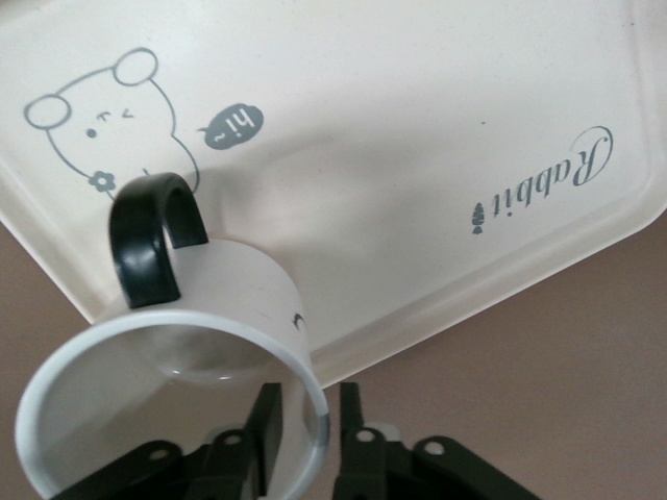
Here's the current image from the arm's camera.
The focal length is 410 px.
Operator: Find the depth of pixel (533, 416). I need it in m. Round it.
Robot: 0.27
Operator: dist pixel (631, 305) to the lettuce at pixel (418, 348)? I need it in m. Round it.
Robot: Not found.
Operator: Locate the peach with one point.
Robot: Not found.
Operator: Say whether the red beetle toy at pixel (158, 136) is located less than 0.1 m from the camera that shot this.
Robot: Can't see any red beetle toy.
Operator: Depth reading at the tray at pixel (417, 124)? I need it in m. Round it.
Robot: 0.19
